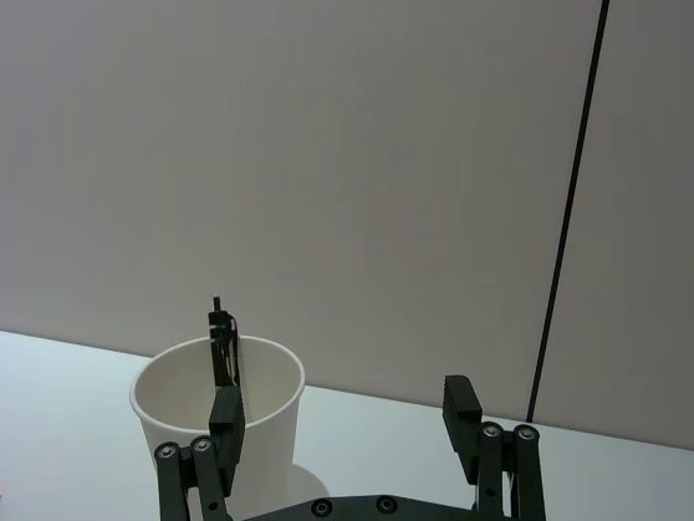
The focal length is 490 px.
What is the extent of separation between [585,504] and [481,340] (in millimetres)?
124

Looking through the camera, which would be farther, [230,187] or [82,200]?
[82,200]

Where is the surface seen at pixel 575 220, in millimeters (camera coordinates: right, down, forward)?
(152, -27, 330)

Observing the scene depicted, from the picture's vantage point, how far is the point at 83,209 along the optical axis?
1.430 ft

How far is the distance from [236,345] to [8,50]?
331 millimetres

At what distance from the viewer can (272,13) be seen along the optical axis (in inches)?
13.08

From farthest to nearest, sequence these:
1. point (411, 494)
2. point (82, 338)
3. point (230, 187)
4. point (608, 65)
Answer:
point (82, 338), point (230, 187), point (411, 494), point (608, 65)

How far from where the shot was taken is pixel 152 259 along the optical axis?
1.433 ft

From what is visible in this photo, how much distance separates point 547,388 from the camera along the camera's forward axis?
37.9 cm

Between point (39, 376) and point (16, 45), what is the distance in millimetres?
291

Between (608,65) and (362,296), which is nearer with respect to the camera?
(608,65)

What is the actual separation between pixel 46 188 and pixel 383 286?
32.2 centimetres

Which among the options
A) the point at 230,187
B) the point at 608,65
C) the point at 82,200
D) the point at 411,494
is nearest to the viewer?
the point at 608,65

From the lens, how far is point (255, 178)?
381 mm

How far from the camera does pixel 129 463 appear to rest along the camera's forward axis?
0.356m

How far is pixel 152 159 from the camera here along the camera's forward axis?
0.399 m

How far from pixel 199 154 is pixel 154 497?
0.254 metres

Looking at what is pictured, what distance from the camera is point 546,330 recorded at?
362mm

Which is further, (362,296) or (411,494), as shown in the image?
(362,296)

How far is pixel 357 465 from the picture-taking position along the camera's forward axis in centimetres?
35.8

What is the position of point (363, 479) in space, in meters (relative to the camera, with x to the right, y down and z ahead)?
(0.012, 0.154, 0.347)

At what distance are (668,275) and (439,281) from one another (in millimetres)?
149

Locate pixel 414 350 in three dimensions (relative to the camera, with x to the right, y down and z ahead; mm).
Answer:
(54, 72, 398)
